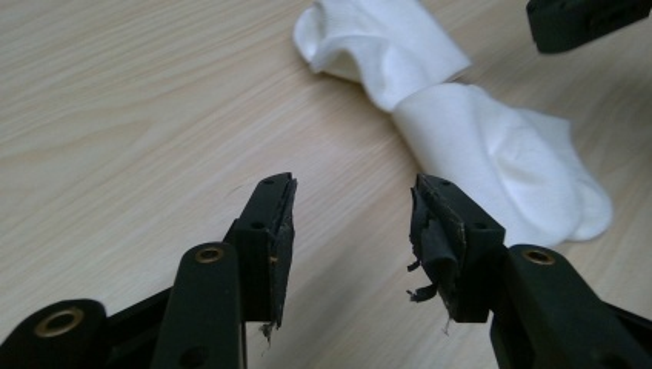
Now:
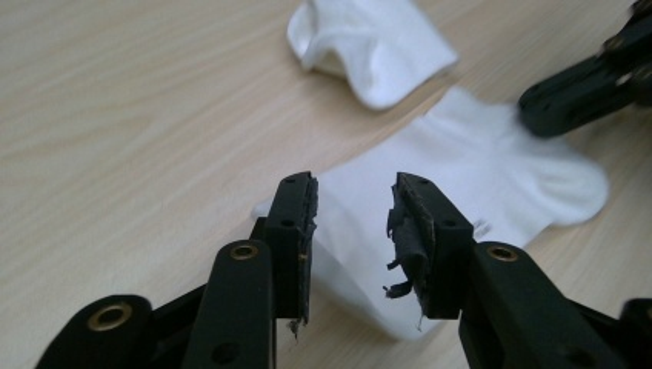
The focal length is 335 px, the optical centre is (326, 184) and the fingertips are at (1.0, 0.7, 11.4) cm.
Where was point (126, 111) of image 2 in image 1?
[123, 115]
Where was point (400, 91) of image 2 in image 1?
[415, 95]
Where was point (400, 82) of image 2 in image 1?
[414, 85]
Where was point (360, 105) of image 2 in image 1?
[374, 108]
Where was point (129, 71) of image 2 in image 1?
[126, 73]
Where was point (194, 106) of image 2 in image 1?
[196, 111]
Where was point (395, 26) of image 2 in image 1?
[406, 30]
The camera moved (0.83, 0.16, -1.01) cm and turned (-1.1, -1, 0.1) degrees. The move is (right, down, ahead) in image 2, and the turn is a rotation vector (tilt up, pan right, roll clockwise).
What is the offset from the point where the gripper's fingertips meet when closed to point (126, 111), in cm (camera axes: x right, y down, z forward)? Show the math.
In image 1: (123, 115)
Lens distortion: small
With the camera's turn undone = (123, 115) rotated by (1.1, 1, -0.1) degrees = (130, 109)
Shift in x = 130 - 126 = 4 px, too small to triangulate
Estimated depth ≈ 17.7 cm
Right of the camera = (x - centre x) * depth / focal length = (126 - 326) * 17.7 / 335 = -10.6 cm
Down from the camera = (y - centre y) * depth / focal length = (111 - 184) * 17.7 / 335 = -3.9 cm
From the fingertips = (right, down, depth) - fingertips = (-10.6, -3.9, 17.7) - (1.0, 0.7, 11.4) = (-11.6, -4.6, 6.3) cm
Is that point where the fingertips would close? no
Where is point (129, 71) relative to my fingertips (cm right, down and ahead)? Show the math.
In image 1: (126, 73)
Lens distortion: small
With the camera's turn undone = (126, 73) rotated by (1.1, 1, -0.1) degrees = (132, 67)
Shift in y = 67 - 71 = -4 px, too small to triangulate
Estimated depth ≈ 19.2 cm
Right of the camera ≈ -11.4 cm
Down from the camera ≈ -6.6 cm
From the fingertips = (right, down, depth) - fingertips = (-11.4, -6.6, 19.2) - (1.0, 0.7, 11.4) = (-12.4, -7.3, 7.8) cm
Is that point where the fingertips would close? no
